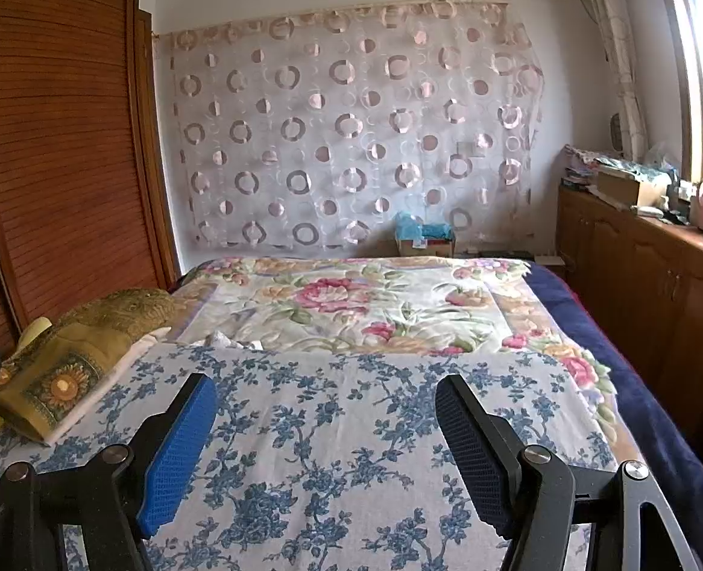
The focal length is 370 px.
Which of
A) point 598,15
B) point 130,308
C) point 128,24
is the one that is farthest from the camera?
point 598,15

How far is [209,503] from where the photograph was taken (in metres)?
0.230

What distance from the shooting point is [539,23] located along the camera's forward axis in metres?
1.571

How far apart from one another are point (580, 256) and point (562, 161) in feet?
1.897

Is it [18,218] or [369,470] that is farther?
[18,218]

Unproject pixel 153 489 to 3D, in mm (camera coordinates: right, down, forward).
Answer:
(-43, 45, 66)

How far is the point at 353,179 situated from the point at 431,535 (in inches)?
78.05

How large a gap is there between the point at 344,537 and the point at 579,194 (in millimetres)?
2061

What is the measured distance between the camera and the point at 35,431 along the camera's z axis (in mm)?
257

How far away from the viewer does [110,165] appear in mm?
992

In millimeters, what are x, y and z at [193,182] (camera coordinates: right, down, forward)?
(-960, -630, 2103)

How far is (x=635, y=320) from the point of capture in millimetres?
1279

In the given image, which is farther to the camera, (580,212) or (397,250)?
(397,250)

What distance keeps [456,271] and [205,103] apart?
168.1 cm

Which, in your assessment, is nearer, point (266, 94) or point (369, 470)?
point (369, 470)

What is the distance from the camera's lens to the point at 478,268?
4.518 ft

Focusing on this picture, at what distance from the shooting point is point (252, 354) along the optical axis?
42.2 centimetres

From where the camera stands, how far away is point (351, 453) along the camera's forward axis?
27.7cm

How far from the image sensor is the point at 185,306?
43.78 inches

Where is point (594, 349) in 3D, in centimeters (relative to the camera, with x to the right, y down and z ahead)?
(61.7, 15.9, 80.2)

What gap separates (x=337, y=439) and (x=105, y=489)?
0.251 m

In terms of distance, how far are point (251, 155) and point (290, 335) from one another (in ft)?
4.619

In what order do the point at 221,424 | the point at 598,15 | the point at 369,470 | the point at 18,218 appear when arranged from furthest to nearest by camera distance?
the point at 598,15
the point at 18,218
the point at 221,424
the point at 369,470
